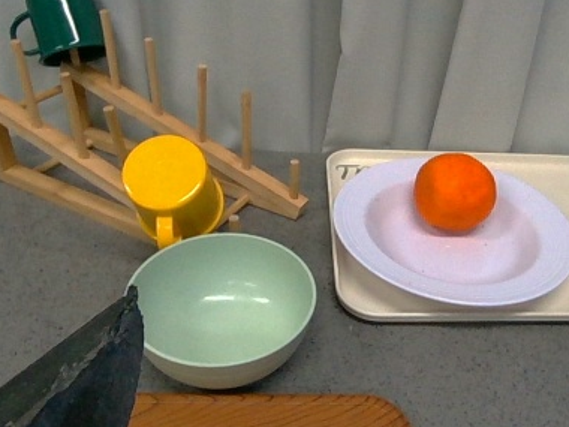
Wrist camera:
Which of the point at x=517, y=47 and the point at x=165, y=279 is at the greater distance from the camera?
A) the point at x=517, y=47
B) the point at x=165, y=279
A)
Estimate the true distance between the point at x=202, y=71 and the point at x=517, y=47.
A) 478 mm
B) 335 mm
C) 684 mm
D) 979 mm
B)
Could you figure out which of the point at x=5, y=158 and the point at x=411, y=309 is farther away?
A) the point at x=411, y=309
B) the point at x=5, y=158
B)
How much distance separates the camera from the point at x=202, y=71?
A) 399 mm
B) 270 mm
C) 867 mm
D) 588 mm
D)
